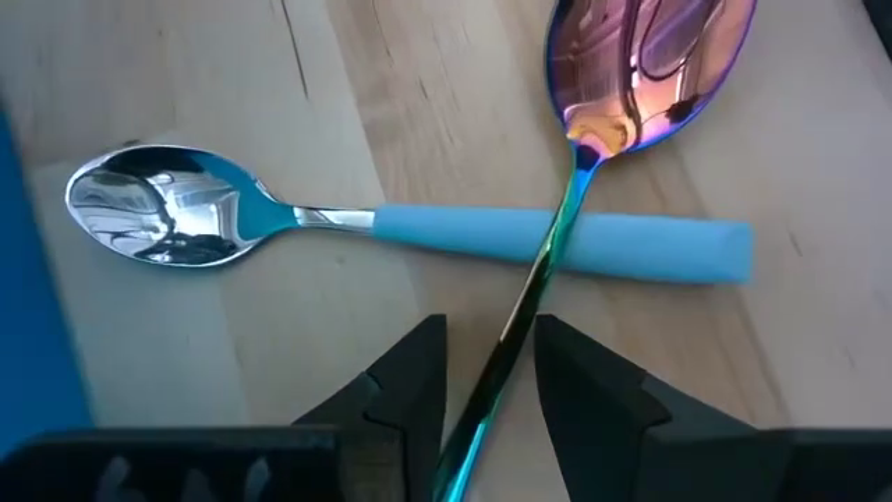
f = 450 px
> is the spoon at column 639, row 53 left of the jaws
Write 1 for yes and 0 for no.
0
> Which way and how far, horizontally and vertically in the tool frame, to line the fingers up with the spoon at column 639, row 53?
right by 3.1 cm, up by 6.3 cm
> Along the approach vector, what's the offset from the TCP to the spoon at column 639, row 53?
1.0 cm
